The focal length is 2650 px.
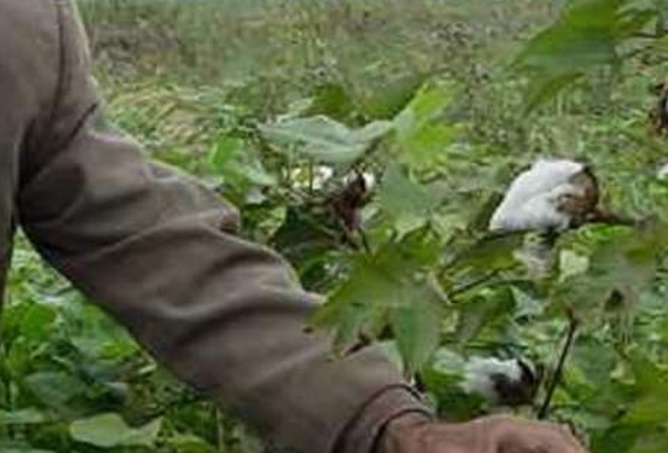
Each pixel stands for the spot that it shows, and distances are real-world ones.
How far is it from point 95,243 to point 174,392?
0.55ft

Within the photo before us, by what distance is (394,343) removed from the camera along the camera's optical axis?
224cm

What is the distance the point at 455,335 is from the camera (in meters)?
2.17

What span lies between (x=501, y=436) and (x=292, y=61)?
3466mm

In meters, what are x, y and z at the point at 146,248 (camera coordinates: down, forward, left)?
(0.02, 2.59, 0.18)

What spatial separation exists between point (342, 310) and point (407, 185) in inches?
4.5

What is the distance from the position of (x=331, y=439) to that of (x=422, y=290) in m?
0.39

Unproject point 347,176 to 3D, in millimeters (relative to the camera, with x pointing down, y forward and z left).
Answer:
(-43, 2318, -12)

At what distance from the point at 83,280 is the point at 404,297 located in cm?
73

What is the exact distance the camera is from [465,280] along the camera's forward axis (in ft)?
8.08

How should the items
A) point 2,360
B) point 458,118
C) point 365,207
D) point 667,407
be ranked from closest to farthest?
point 667,407 < point 365,207 < point 2,360 < point 458,118

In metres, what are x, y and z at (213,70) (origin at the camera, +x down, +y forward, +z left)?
(-0.46, 7.79, 0.35)

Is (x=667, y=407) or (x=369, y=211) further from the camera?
(x=369, y=211)

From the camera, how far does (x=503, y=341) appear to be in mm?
2483

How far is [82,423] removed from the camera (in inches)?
91.1

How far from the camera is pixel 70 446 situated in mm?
2655

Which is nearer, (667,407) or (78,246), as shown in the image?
(667,407)

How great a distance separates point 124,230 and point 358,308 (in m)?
0.62

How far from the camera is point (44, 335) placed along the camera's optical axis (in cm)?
289

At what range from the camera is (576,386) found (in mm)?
2498

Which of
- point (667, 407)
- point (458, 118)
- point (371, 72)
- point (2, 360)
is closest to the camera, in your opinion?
point (667, 407)

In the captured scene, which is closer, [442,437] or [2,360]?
[442,437]

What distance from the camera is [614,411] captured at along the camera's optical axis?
7.46 feet
